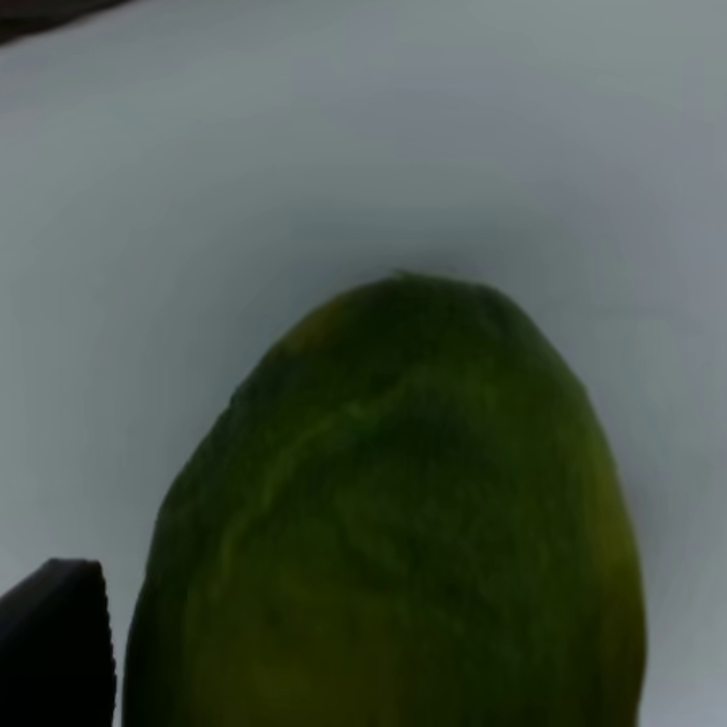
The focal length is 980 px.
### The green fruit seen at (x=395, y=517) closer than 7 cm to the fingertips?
Yes.

